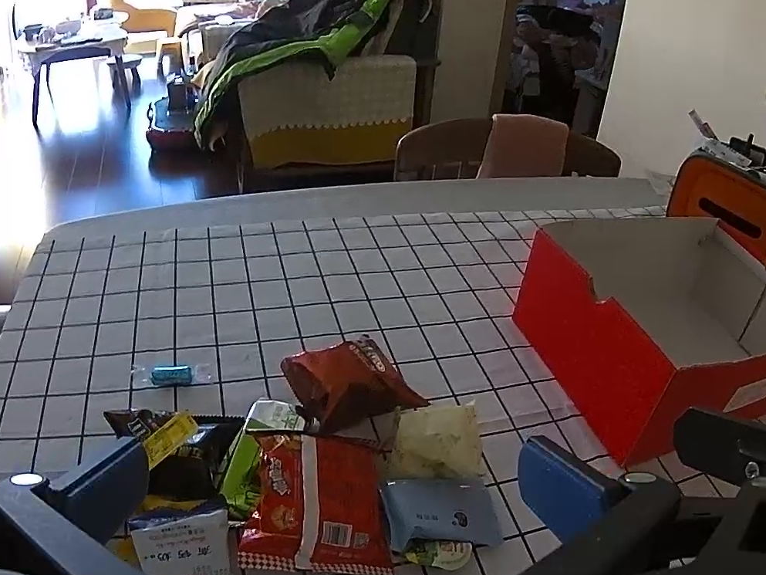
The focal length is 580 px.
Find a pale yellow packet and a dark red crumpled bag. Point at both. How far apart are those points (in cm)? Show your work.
Pale yellow packet: pixel (436, 438), depth ≈ 38.3 cm
Dark red crumpled bag: pixel (349, 380), depth ≈ 41.2 cm
Gap across the image ≈ 7.0 cm
Depth gap = 41.2 − 38.3 = 2.9 cm
Straight-line distance = √(gap across the image² + depth gap²) = √(7.0² + 2.9²) = 7.6 cm
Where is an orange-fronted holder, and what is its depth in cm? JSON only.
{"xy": [734, 206], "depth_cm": 62.2}
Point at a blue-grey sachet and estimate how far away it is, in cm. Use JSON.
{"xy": [441, 512], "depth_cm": 36.1}
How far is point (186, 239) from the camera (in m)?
0.65
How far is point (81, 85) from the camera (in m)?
3.45
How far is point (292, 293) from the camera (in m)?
0.58
